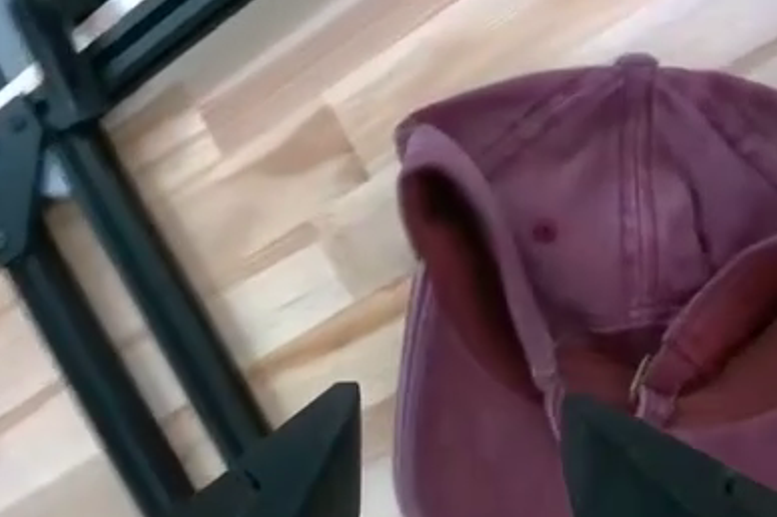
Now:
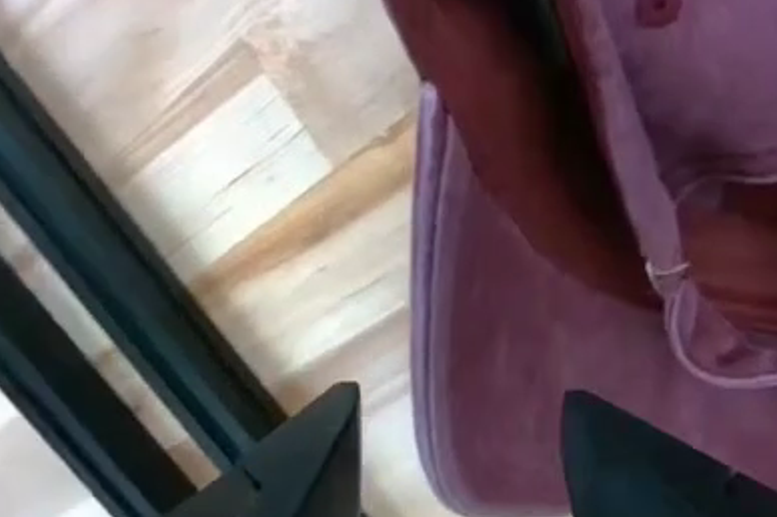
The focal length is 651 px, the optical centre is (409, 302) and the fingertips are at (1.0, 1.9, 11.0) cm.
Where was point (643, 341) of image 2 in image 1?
[534, 421]
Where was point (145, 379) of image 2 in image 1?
[202, 432]
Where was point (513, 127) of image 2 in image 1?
[463, 286]
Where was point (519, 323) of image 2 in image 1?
[460, 407]
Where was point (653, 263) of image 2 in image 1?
[535, 368]
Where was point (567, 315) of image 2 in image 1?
[490, 403]
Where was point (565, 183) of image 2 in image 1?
[489, 319]
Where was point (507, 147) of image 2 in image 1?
[460, 296]
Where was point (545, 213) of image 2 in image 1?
[478, 334]
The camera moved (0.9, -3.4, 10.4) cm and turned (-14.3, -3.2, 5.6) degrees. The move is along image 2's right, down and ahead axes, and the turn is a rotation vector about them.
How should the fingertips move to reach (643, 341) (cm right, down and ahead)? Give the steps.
Match in image 1: (534, 421)
Lens distortion: small
With the camera's turn undone = (534, 421) rotated by (14.3, 3.2, -5.6) degrees = (574, 243)
Disparity in y = 243 − 341 = -98 px
Pixels from centre = 243 − 302 = -59 px
Depth = (focal length × move down − pixels from centre × move ahead) / disparity = (651 × (-3.4) − (-59) × 10.4) / (-98) = (-2213.4 − (-613.6)) / (-98) = -1599.8 / (-98) = 16.3 cm
Right of the camera = (x − centre x) × depth / focal length = (643 − 409) × 16.3 / 651 = 5.9 cm
Down from the camera = (y − centre y) × depth / focal length = (341 − 302) × 16.3 / 651 = 1.0 cm
Offset = (right, down, depth) − fingertips = (5.9, 1.0, 16.3) − (1.0, 1.9, 11.0) = (4.9, -0.9, 5.3) cm
Is that point where the fingertips would close? no
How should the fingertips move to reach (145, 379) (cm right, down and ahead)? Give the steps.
Match in image 1: (202, 432)
Lens distortion: small
With the camera's turn undone = (202, 432) rotated by (14.3, 3.2, -5.6) degrees = (251, 284)
Disparity in x = 251 − 145 = 106 px
Pixels from centre = 251 − 409 = -158 px
Depth = (focal length × move right − pixels from centre × move ahead) / disparity = (651 × 0.9 − (-158) × 10.4) / 106 = (585.9 − (-1643.2)) / 106 = 2229.1 / 106 = 21.0 cm
Right of the camera = (x − centre x) × depth / focal length = (145 − 409) × 21.0 / 651 = -8.5 cm
Down from the camera = (y − centre y) × depth / focal length = (379 − 302) × 21.0 / 651 = 2.5 cm
Offset = (right, down, depth) − fingertips = (-8.5, 2.5, 21.0) − (1.0, 1.9, 11.0) = (-9.5, 0.6, 10.0) cm
Is that point where the fingertips would close? no
